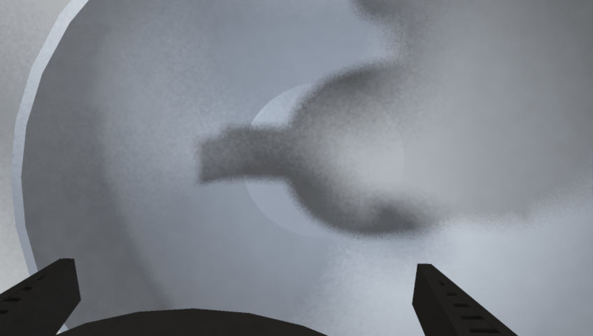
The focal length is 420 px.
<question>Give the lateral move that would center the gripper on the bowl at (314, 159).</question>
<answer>Right 0.02 m.</answer>
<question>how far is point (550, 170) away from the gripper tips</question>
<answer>Roughly 0.11 m.</answer>
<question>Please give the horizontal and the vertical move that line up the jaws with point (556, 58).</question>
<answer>Right 0.09 m, then up 0.06 m.</answer>
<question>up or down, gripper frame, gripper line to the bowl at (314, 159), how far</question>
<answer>Up 0.01 m.</answer>
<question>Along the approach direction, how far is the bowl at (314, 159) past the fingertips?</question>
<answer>Roughly 0.08 m.</answer>
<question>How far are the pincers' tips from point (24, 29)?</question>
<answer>Roughly 0.15 m.</answer>
